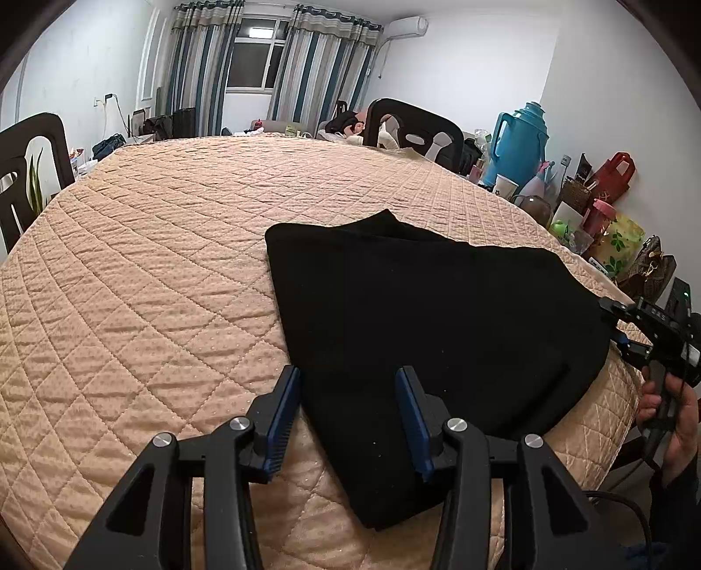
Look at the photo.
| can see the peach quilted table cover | yes |
